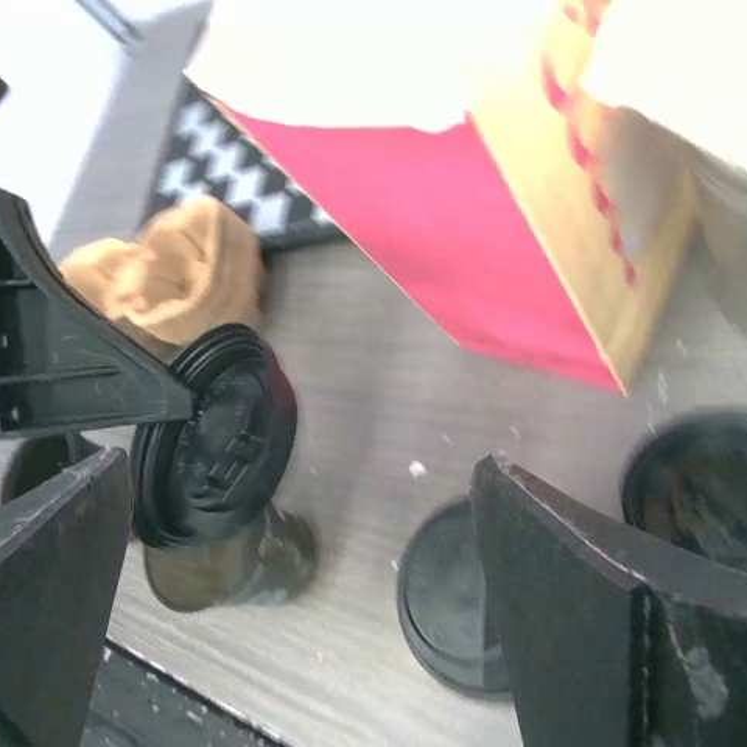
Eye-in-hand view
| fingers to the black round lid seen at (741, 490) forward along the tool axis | 79 mm |
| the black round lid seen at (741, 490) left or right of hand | right |
